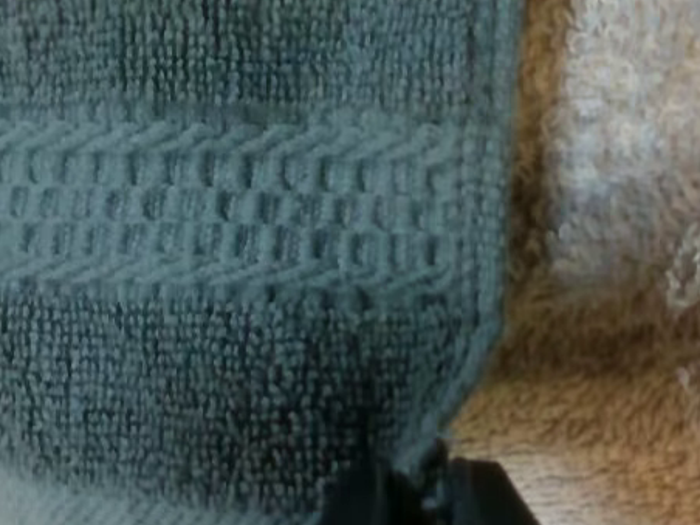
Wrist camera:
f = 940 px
Input: Let me check the distance from the point at (617, 500) to the towel at (175, 228). Tell me briefly.
Output: About 82 mm apart.
Input: please estimate depth for the point at (27, 222)
Tell me briefly.
Output: The point at (27, 222) sits about 149 mm away.
Input: What's the distance between the point at (627, 36) and the point at (104, 341)? Tell me briefly.
Output: I'd say 89 mm.
Input: What's the camera depth reading for the towel at (175, 228)? Tell me briefly.
Output: 138 mm or so.
Input: Report the depth value at the point at (104, 341). Tell me briefly.
Output: The camera is 145 mm from the point at (104, 341).
Input: Q: distance between the point at (6, 352) and the point at (27, 222)? Tell me briefly.
Output: Roughly 22 mm in a straight line.
Input: At what distance from the camera does the point at (381, 319) appear? Tell me briefly.
Output: The point at (381, 319) sits about 126 mm away.
